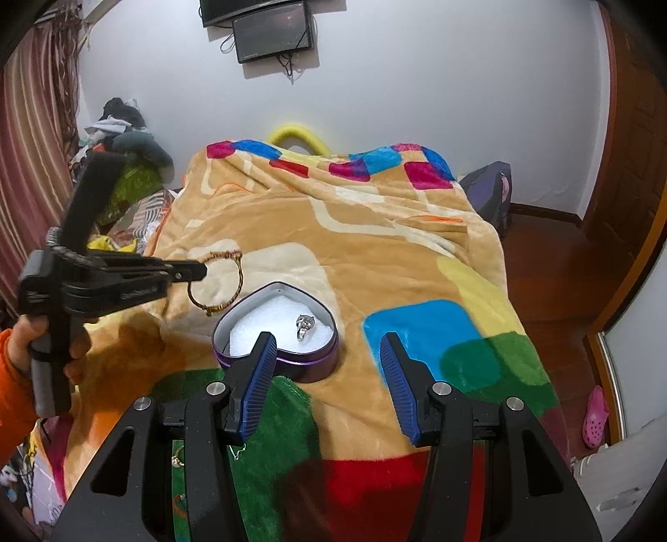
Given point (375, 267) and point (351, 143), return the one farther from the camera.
point (351, 143)
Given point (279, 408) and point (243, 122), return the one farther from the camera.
point (243, 122)
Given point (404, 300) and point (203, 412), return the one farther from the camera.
point (404, 300)
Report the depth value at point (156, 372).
about 19.5 cm
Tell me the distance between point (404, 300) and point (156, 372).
about 25.2 cm
